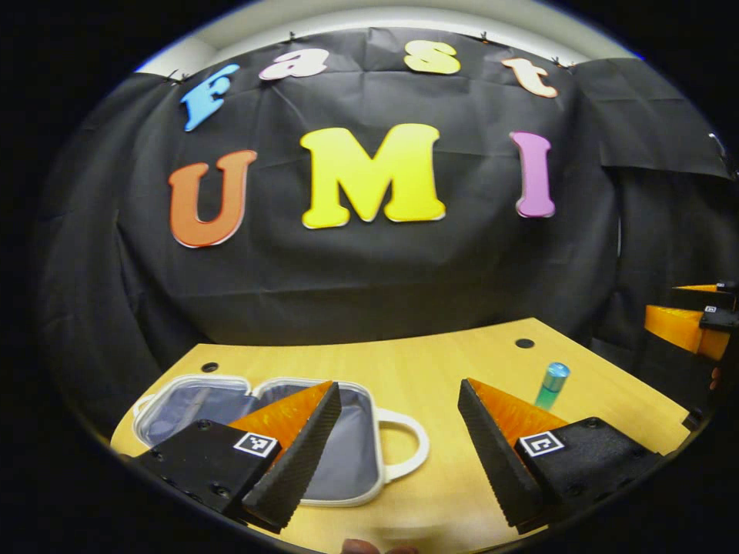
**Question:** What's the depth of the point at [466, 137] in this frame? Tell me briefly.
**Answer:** The distance between the lens and the point at [466, 137] is 50.5 cm.

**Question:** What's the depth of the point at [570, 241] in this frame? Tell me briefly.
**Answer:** The distance between the lens and the point at [570, 241] is 56.3 cm.

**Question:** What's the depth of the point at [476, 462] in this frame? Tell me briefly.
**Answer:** The distance between the lens and the point at [476, 462] is 22.2 cm.

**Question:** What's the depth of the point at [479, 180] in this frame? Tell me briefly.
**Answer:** The distance between the lens and the point at [479, 180] is 52.8 cm.

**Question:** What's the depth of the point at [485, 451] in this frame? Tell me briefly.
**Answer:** The distance between the lens and the point at [485, 451] is 7.4 cm.

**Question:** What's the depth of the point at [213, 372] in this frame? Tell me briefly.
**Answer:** The distance between the lens and the point at [213, 372] is 46.3 cm.

